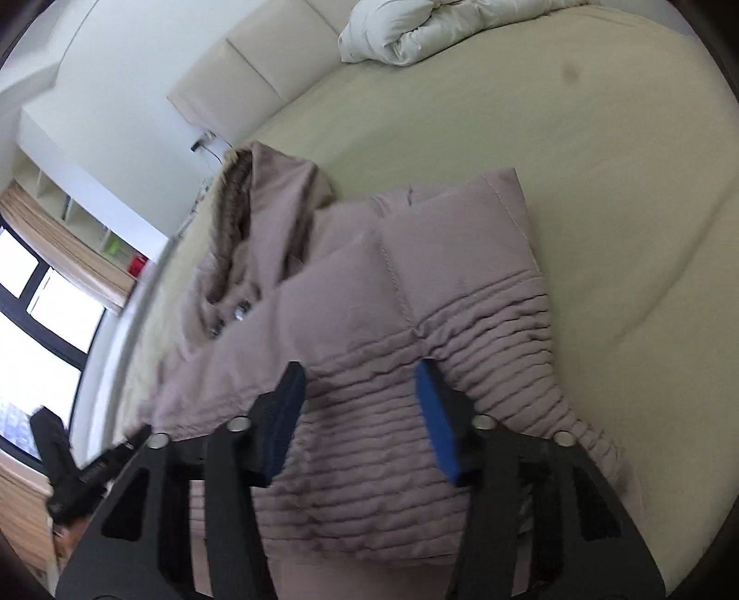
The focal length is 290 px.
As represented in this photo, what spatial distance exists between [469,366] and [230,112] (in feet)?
6.020

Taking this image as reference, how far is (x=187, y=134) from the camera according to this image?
4.643 ft

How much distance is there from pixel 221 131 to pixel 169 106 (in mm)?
492

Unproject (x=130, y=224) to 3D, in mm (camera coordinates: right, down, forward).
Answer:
(-1700, -557, 1526)

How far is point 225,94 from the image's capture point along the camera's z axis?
119.3 cm

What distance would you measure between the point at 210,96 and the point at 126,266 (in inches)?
58.48

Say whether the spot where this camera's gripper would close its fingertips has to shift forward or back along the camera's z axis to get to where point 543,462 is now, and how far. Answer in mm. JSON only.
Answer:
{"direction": "back", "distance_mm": 73}

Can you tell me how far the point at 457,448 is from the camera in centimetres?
6.6

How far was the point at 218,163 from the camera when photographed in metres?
1.633

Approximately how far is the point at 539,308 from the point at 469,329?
0.104ft

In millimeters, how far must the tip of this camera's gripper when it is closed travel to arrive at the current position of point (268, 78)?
1702

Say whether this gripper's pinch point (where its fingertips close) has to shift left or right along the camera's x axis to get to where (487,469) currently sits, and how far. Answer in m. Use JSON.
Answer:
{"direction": "right", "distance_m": 0.030}

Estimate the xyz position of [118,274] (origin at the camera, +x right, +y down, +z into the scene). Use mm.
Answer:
(-1949, -208, 1667)

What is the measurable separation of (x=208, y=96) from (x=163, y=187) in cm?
73.9

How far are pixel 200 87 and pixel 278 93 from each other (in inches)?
20.49

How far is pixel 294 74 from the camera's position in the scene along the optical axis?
114.6 cm

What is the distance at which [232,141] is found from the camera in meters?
1.443

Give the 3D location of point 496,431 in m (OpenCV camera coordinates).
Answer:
(0.038, 0.037, 0.068)

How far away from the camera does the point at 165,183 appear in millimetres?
1549

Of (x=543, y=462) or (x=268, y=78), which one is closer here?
(x=543, y=462)

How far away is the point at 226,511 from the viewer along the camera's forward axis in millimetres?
44

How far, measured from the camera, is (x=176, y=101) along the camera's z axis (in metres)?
1.177
